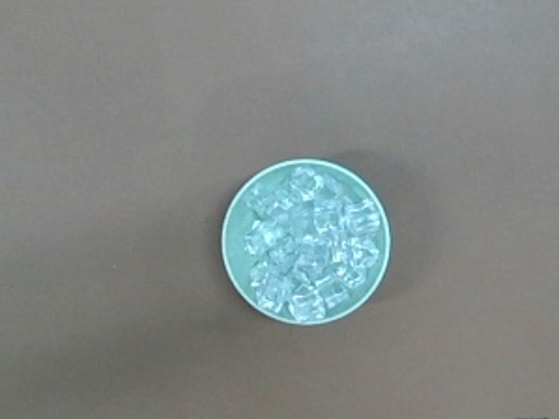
I'm curious how wide the ice is. Use centimetres.
11.1 cm
